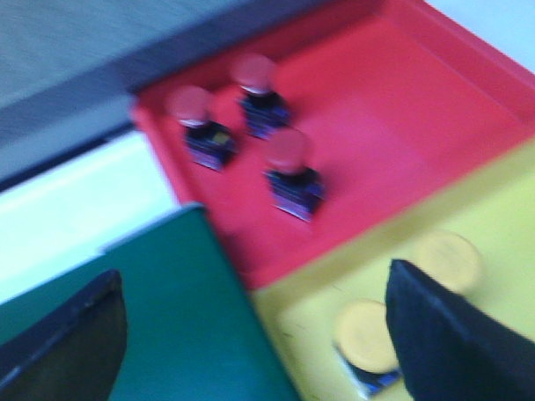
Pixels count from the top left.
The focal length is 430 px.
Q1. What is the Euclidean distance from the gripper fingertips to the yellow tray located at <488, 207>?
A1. 30.5 centimeters.

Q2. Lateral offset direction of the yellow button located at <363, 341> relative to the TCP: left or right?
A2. Right.

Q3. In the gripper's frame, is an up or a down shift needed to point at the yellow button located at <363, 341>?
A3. Down.

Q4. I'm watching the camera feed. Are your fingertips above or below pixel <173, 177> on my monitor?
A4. Below.

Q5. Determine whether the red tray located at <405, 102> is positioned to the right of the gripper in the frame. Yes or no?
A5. Yes.

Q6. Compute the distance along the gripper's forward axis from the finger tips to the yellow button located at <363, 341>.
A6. 9.5 centimeters.

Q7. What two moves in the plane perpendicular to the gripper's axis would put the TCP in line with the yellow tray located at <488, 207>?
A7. 18.9 centimeters right and 7.5 centimeters down.

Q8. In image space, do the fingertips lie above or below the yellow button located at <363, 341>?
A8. Above.

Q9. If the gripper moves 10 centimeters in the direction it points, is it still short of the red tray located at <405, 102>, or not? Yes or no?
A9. Yes.

